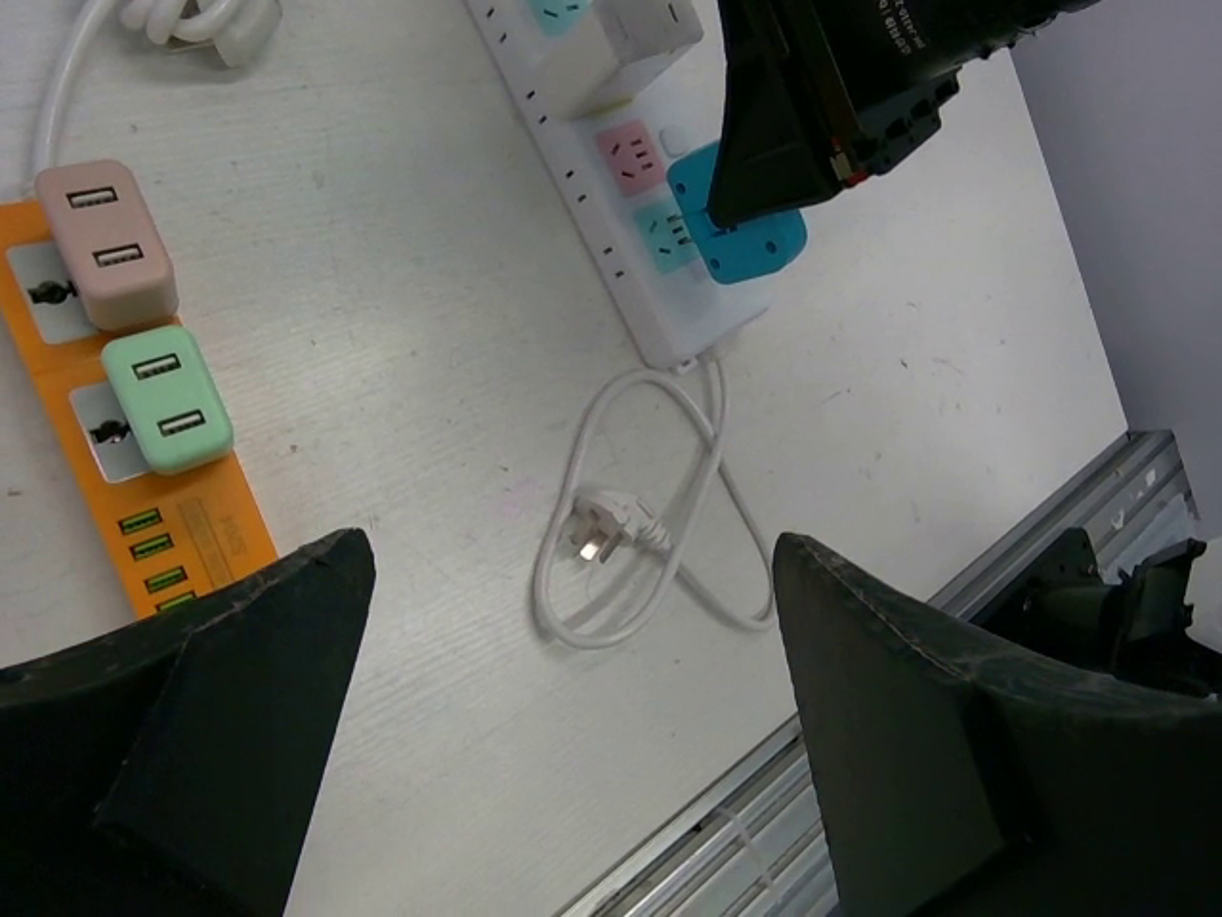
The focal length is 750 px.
Roughly how long would you say the green USB adapter is? Roughly is fine. Tell me briefly.
About 4 centimetres, I think.
farther from camera: the green USB adapter or the blue plug at x=760, y=247? Tell me briefly.
The blue plug is the farther one.
What's the camera's distance to the white power strip at x=676, y=314? Roughly is fine. Tell me briefly.
Approximately 38 centimetres.
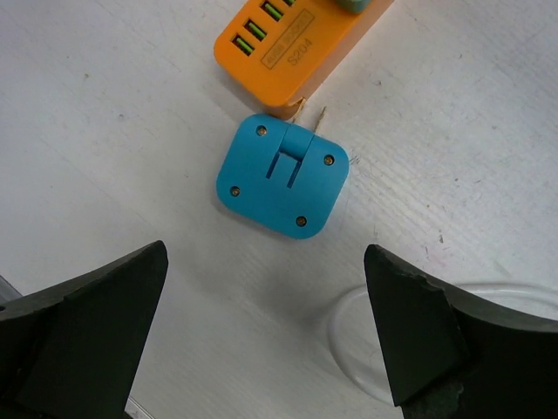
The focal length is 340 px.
What's the camera's distance to the orange power strip? Roughly is fine. Tell me briefly.
Approximately 17 centimetres.
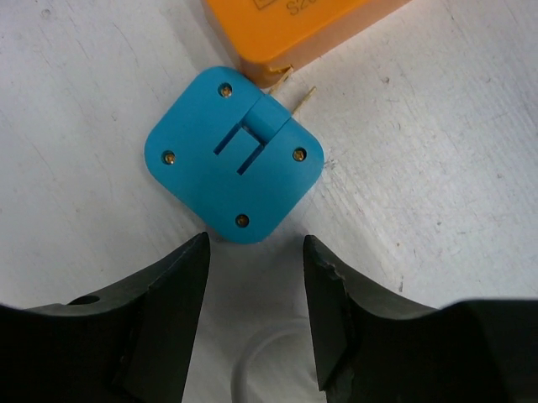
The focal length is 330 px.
What's the camera's distance to the blue plug? Roughly is fine. Tell me briefly.
Approximately 13 centimetres.
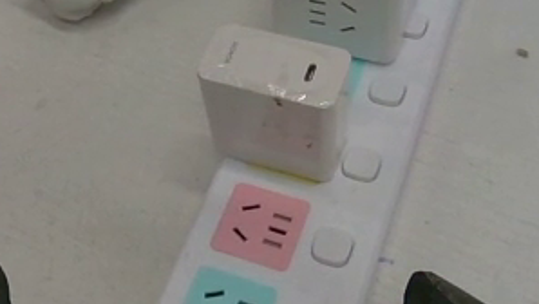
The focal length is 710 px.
What's the camera's distance to the white plug at x=272, y=89? Roughly is fine. Tell me briefly.
Approximately 26 centimetres.
